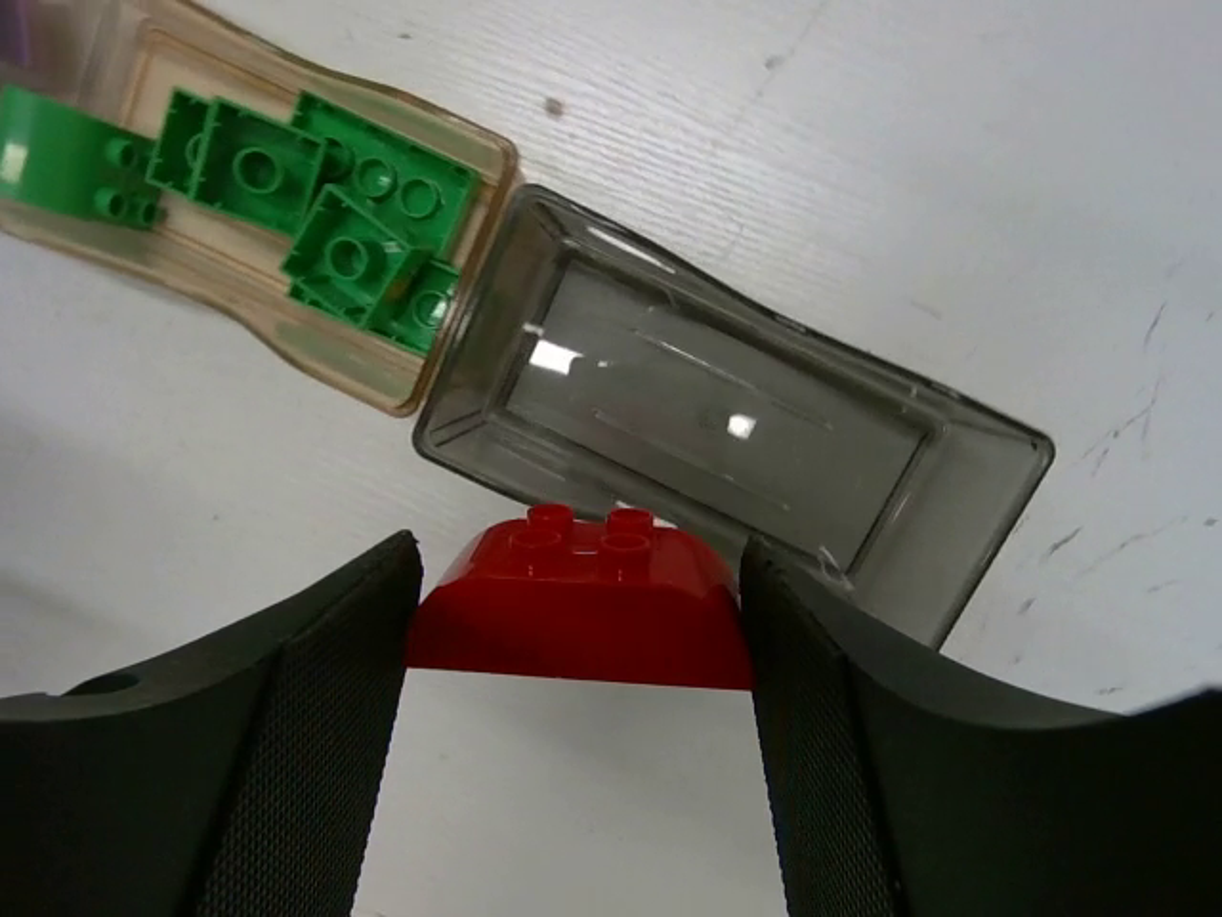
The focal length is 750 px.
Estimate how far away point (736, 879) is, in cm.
29.9
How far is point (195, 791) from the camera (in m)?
0.07
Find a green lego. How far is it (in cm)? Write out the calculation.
Location: (69, 163)
Edges: (66, 212), (90, 118)
Size in the image = sqrt((90 - 66)^2 + (212 - 118)^2) = 97 px
Actual size ≈ 3.0 cm
Depth = focal length * actual size / size in the image = 750 * 3.0 / 97 = 23.2 cm
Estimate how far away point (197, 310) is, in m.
0.27
